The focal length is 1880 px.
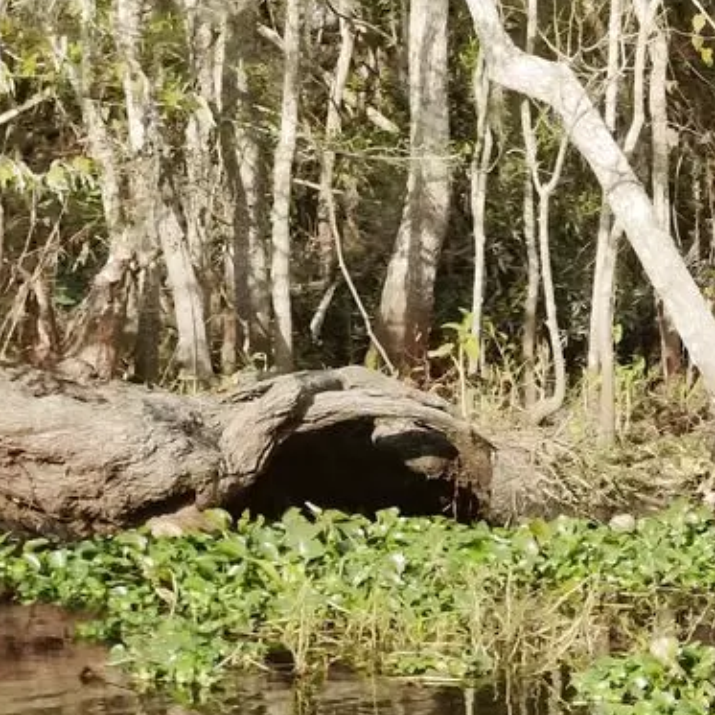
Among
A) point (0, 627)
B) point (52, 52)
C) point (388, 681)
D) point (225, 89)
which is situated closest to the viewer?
point (388, 681)

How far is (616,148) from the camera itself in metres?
11.7

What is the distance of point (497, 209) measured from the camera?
59.3 feet

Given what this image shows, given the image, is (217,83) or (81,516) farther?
(217,83)

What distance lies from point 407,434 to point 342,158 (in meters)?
5.15

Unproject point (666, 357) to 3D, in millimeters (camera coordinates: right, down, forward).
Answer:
(2592, -7, 16172)

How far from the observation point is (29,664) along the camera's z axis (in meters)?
8.89

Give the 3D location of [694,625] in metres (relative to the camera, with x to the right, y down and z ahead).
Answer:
(1.61, 1.28, 9.27)

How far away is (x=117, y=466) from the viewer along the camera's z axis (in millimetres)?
11112

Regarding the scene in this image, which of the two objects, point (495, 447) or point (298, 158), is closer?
point (495, 447)

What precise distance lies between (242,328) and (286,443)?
11.2ft

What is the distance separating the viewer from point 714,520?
37.9 ft

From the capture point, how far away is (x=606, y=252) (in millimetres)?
14076

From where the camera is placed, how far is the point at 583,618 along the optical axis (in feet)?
28.9

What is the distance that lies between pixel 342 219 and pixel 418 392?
5.49 metres

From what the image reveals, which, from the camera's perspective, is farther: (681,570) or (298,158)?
(298,158)

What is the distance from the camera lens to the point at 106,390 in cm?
1149

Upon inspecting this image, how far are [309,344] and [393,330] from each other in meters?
1.64

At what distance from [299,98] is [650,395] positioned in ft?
12.7

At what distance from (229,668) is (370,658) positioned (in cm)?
65

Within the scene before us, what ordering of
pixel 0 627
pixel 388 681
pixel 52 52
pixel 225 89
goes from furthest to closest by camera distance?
pixel 225 89, pixel 52 52, pixel 0 627, pixel 388 681

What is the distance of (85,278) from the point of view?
1690 centimetres

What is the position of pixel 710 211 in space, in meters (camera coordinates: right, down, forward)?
(3.46, -1.44, 18.83)
